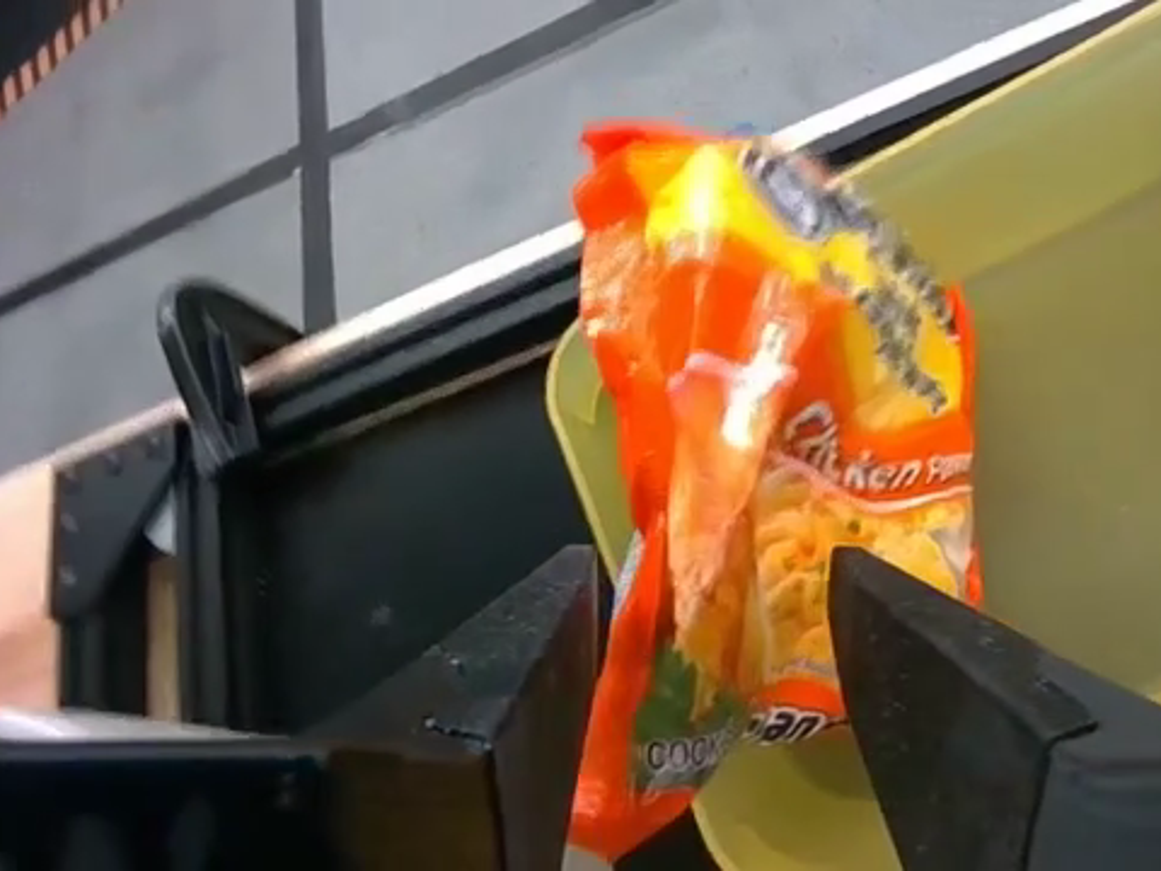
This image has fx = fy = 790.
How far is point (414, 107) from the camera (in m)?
1.54
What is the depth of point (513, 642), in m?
0.07
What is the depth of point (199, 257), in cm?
164.3
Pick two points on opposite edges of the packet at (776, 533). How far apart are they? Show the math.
True span ≈ 10.1 cm
Endpoints: (776, 742), (778, 151)
Span in the image = √((778 - 776)² + (742 - 151)²) = 591 px
